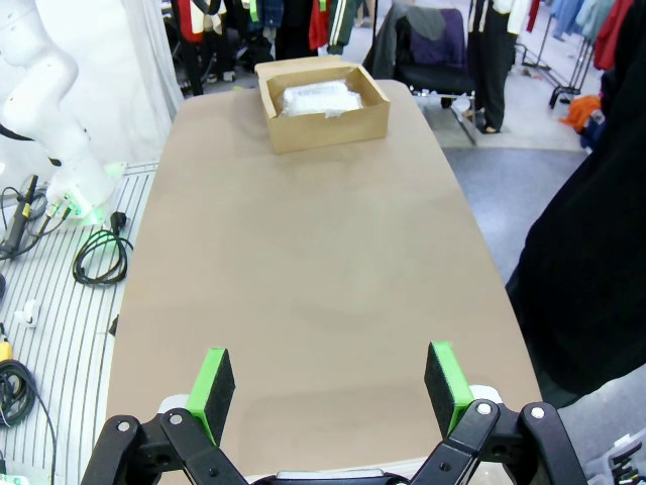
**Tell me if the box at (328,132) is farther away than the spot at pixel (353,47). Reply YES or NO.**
NO

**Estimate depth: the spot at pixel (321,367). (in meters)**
0.458 meters

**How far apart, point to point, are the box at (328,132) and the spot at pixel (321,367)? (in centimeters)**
45.8 centimeters

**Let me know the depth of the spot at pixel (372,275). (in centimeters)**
54.1 centimeters

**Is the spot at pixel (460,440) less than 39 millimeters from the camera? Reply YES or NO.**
NO

